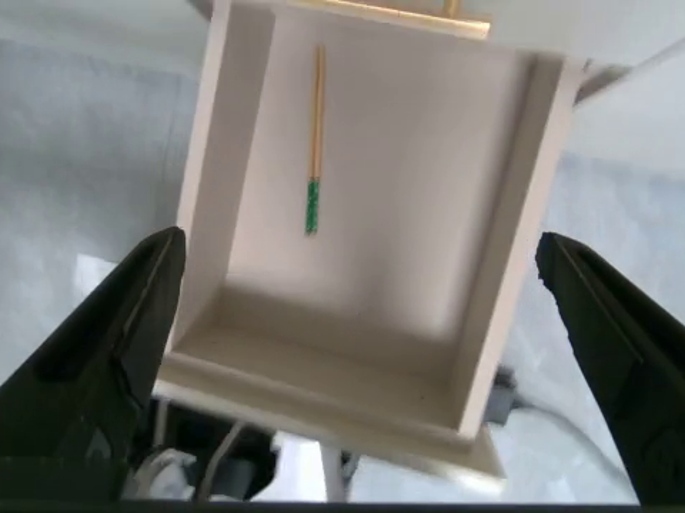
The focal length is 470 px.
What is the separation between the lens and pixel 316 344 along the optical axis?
0.632 metres

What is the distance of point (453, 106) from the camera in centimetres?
56.4

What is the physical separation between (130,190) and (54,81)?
0.282 meters

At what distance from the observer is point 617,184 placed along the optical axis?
34.83 inches

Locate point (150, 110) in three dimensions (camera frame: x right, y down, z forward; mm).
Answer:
(-405, -308, 969)

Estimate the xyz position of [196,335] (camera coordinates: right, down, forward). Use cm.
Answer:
(-18.2, 9.8, 57.4)

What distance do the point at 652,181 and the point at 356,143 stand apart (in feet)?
2.044

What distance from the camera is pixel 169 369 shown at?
489mm

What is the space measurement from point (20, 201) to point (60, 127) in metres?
0.214

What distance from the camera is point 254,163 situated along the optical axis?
0.607 m

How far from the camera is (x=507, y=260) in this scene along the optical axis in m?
0.462

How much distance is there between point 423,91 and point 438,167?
9.3 cm

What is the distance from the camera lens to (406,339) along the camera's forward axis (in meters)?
0.612

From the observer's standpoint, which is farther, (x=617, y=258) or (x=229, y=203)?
(x=617, y=258)

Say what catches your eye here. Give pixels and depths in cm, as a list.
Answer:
- green-tipped chopstick (317, 143): 60.1 cm
- drawer (347, 413): 48.7 cm

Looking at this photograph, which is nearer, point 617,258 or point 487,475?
point 487,475

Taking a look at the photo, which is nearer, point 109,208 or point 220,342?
point 220,342

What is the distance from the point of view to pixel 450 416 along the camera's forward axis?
0.508 meters
